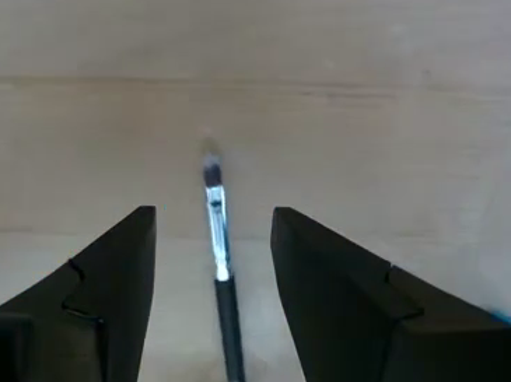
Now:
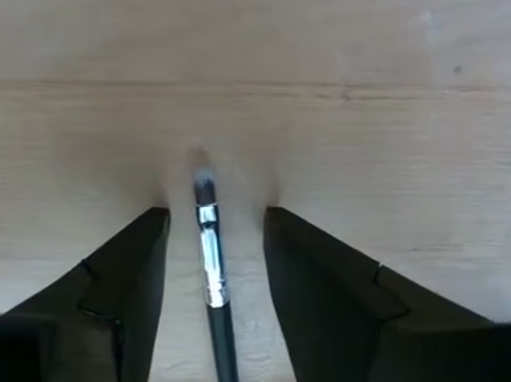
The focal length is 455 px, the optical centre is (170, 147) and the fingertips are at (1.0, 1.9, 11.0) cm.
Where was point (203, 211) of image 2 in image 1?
[211, 191]
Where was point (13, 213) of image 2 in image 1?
[45, 190]
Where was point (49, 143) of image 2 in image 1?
[82, 131]
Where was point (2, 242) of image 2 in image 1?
[37, 218]
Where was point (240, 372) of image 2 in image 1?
[245, 351]
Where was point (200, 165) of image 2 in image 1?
[208, 153]
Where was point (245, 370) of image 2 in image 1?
[250, 347]
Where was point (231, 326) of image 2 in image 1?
[236, 306]
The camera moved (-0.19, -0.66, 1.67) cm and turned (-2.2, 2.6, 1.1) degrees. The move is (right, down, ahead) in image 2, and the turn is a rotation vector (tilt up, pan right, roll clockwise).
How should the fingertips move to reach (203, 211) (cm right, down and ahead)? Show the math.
Same point in image 1: (211, 191)
Lens distortion: small
Corrected for the turn = (211, 191) rotated by (2.2, -2.6, -1.1) degrees = (191, 173)
Parallax in y = 173 - 211 = -38 px
Pixels from centre = 173 - 147 = 26 px
Depth = (focal length * move down - pixels from centre * move ahead) / parallax = (455 * (-0.66) - 26 * 1.67) / (-38) = (-300.3 - 43.42) / (-38) = -343.72 / (-38) = 9.0 cm
Right of the camera = (x - centre x) * depth / focal length = (203 - 170) * 9.0 / 455 = 0.7 cm
Down from the camera = (y - centre y) * depth / focal length = (211 - 147) * 9.0 / 455 = 1.3 cm
Offset = (right, down, depth) - fingertips = (0.7, 1.3, 9.0) - (1.0, 1.9, 11.0) = (-0.3, -0.6, -2.0) cm
Between the fingers? maybe
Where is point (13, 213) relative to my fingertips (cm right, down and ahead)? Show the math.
Same point in image 1: (45, 190)
Lens distortion: small
Corrected for the turn = (45, 190) rotated by (2.2, -2.6, -1.1) degrees = (24, 176)
Parallax in y = 176 - 213 = -37 px
Pixels from centre = 176 - 147 = 29 px
Depth = (focal length * move down - pixels from centre * move ahead) / parallax = (455 * (-0.66) - 29 * 1.67) / (-37) = (-300.3 - 48.43) / (-37) = -348.73 / (-37) = 9.4 cm
Right of the camera = (x - centre x) * depth / focal length = (13 - 170) * 9.4 / 455 = -3.2 cm
Down from the camera = (y - centre y) * depth / focal length = (213 - 147) * 9.4 / 455 = 1.4 cm
Offset = (right, down, depth) - fingertips = (-3.2, 1.4, 9.4) - (1.0, 1.9, 11.0) = (-4.2, -0.5, -1.6) cm
Between the fingers? maybe
